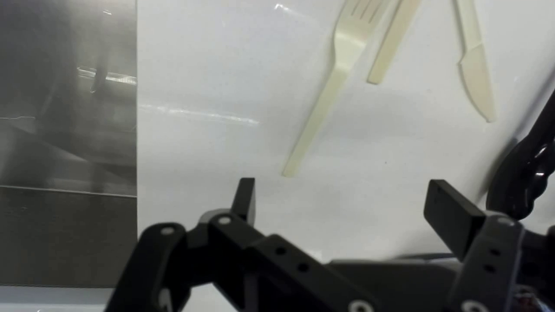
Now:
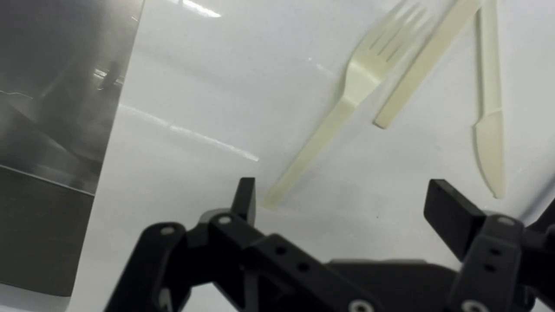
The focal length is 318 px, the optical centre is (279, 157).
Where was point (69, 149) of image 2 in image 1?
[83, 158]
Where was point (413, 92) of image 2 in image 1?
[399, 45]
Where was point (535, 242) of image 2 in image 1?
on the gripper
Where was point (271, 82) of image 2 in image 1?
[266, 65]
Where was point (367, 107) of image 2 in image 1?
[358, 68]
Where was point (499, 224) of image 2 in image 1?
on the gripper
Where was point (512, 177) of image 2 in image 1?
[501, 101]
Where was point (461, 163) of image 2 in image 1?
[453, 99]
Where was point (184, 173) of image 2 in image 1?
[205, 164]
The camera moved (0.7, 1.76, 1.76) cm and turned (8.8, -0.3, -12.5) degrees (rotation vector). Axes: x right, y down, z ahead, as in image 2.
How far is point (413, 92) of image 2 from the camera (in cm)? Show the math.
Same point in image 1: (399, 45)
Lens distortion: small
Corrected for the turn = (399, 45) rotated by (-8.8, 0.3, 12.5) degrees = (412, 124)
Shift in y = 124 − 92 = 32 px
Pixels from centre = 124 − 157 = -33 px
Depth = (focal length × move down − pixels from centre × move ahead) ÷ shift = (318 × 1.76 − (-33) × 1.76) ÷ 32 = (559.68 − (-58.08)) ÷ 32 = 617.76 ÷ 32 = 19.3 cm
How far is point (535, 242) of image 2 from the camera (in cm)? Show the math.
Same point in image 1: it moves with the camera, so can't triangulate
Depth by eye ≈ 11.1 cm
